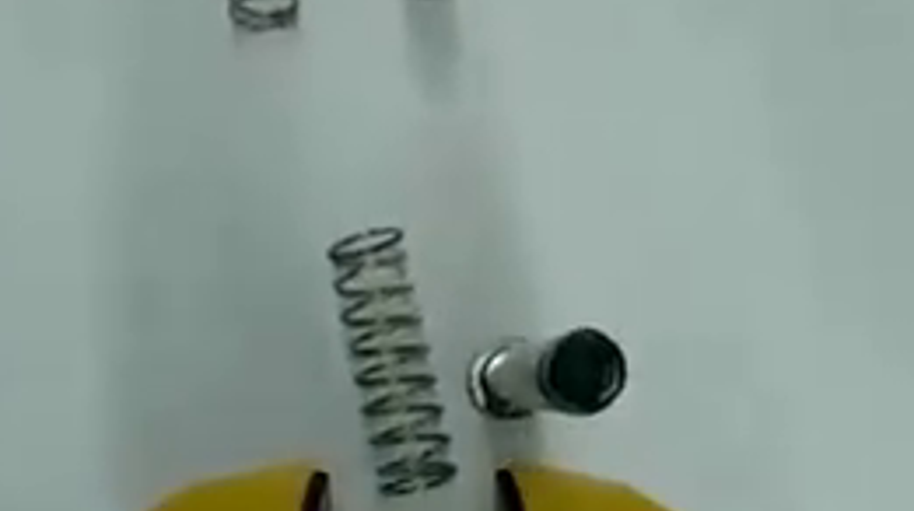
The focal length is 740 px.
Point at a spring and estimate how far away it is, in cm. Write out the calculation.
Location: (390, 355)
Edge pixels: (361, 231), (419, 490)
Size in the image = √((419 - 361)² + (490 - 231)²) = 265 px
Physical size ≈ 5.4 cm
Depth = focal length × physical size / size in the image = 740 × 5.4 / 265 = 15.1 cm
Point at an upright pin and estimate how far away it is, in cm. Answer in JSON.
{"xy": [551, 369], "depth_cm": 8.9}
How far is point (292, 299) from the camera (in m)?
0.147
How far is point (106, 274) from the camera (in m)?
0.147
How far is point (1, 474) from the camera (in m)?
0.132
